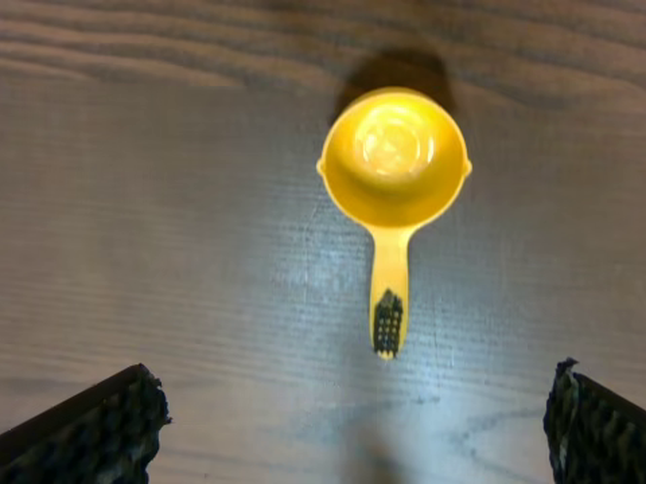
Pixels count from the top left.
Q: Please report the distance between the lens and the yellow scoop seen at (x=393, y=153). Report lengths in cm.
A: 21.7 centimetres
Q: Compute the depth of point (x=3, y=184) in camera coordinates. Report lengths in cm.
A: 25.3 centimetres
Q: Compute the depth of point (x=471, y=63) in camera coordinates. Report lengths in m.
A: 0.202 metres
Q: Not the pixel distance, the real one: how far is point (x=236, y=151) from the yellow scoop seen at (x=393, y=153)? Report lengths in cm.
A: 8.1 centimetres
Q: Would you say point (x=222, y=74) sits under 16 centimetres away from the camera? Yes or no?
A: no
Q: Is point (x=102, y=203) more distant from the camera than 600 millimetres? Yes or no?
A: no
